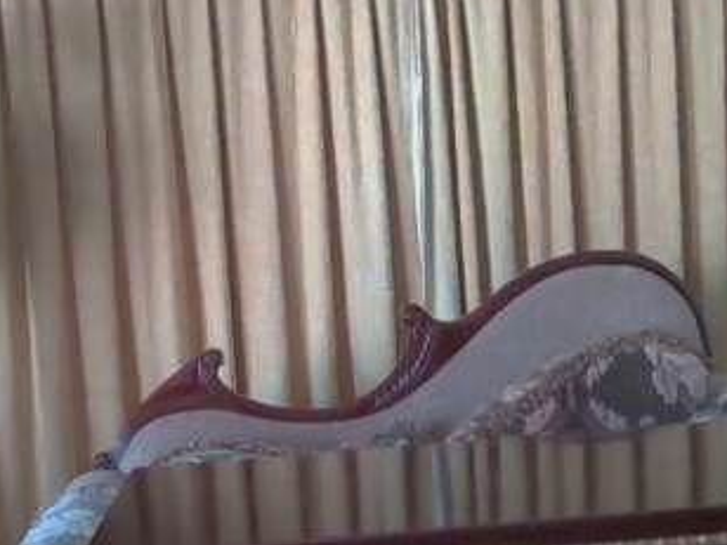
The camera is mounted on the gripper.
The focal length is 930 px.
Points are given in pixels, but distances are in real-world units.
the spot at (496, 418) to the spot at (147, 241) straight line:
1.32 m
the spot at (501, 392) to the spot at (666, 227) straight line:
1.12 m
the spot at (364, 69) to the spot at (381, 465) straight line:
2.06 m
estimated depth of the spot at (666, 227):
3.26 m
